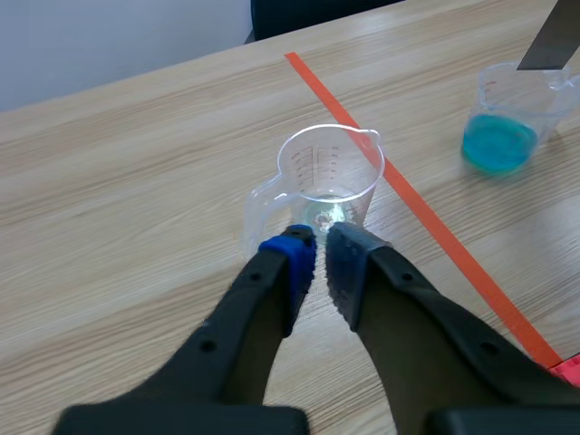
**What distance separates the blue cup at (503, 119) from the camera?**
The depth is 35.5 cm.

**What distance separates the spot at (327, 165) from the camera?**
The depth is 36.9 cm.

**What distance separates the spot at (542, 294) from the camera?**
The depth is 32.1 cm.

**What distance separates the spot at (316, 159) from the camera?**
The depth is 36.2 cm.

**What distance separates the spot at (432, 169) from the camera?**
The depth is 41.4 cm.

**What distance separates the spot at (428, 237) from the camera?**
The depth is 36.2 cm.

